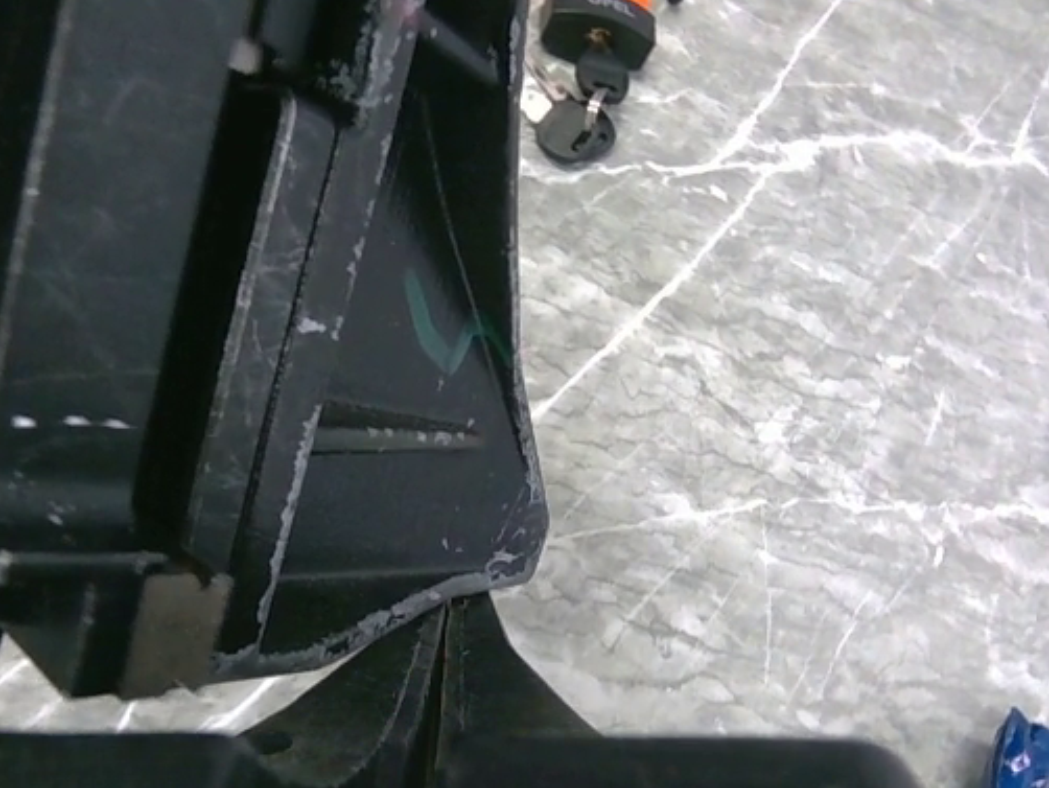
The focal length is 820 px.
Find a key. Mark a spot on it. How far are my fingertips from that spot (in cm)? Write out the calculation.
Where the fingertips would meet: pixel (449, 593), depth ≈ 14.9 cm
Key: pixel (569, 138), depth ≈ 32.0 cm
Ahead = object depth − fingertip depth = 32.0 − 14.9 = 17.1 cm
Right of the fingertips ≈ 4.1 cm
Down from the fingertips ≈ -15.6 cm
Total distance = √(ahead² + right² + down²) = √(17.1² + 4.1² + (-15.6)²) = 23.5 cm
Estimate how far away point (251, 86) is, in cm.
6.4
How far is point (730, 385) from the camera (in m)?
0.324
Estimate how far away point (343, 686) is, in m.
0.094
